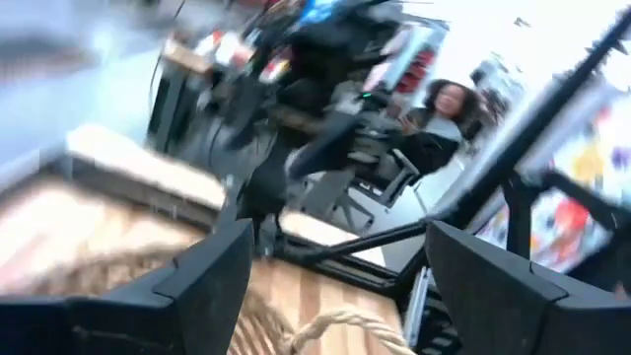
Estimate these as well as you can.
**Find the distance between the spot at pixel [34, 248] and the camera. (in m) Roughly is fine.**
0.42 m

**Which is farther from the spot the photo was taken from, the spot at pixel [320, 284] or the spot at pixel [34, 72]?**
the spot at pixel [34, 72]

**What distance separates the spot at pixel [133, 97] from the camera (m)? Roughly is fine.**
2.59 m

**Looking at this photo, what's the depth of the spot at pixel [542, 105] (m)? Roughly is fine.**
0.52 m

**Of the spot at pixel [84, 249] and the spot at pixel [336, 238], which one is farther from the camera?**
the spot at pixel [336, 238]

